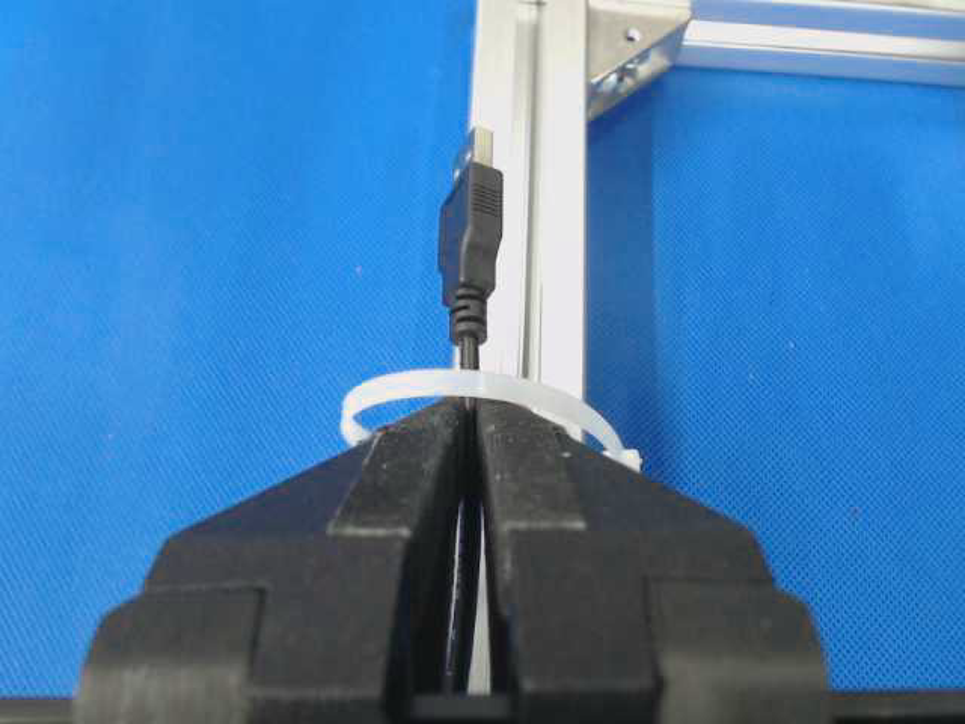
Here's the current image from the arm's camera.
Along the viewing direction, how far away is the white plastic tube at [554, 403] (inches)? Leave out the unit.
6.2
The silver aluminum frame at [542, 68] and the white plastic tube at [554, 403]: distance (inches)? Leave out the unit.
4.9
